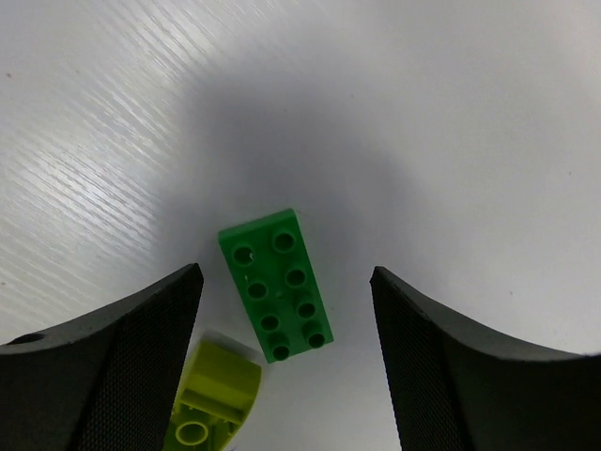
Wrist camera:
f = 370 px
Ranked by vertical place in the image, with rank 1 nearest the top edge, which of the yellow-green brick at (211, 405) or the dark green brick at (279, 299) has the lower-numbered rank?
the dark green brick
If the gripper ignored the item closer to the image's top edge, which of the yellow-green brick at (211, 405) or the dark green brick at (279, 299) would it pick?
the yellow-green brick
